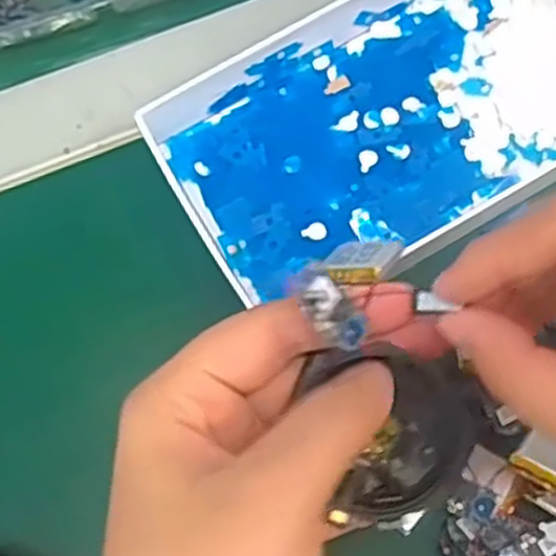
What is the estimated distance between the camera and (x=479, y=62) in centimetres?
31.5

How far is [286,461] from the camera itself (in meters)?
0.194

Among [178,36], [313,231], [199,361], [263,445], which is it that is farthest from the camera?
[178,36]

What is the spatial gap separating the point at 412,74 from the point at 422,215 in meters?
0.059

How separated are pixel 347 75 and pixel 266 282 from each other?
9.1 cm

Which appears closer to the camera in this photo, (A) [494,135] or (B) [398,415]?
(B) [398,415]

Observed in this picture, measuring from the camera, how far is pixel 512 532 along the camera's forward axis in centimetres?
26.1

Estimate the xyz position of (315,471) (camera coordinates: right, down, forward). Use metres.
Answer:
(0.009, 0.048, 0.195)

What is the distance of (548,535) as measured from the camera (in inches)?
10.12

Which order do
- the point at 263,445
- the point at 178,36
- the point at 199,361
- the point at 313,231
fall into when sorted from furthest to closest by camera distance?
the point at 178,36
the point at 313,231
the point at 199,361
the point at 263,445

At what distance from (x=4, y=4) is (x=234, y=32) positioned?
0.096 meters

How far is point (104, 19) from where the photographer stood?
35.1cm

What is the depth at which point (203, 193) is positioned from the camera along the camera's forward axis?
31.4cm

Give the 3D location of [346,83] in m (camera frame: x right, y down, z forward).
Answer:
(0.028, -0.077, 0.321)

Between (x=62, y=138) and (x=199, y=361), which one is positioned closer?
(x=199, y=361)

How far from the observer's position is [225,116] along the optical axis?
323mm

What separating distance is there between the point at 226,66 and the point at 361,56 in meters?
0.056

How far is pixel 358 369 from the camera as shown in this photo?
0.213 m

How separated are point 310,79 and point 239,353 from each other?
14.9cm

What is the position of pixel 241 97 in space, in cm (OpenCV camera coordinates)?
(-1.4, -7.1, 32.3)

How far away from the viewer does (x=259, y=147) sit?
12.39 inches

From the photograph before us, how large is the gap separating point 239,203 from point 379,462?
0.127 meters
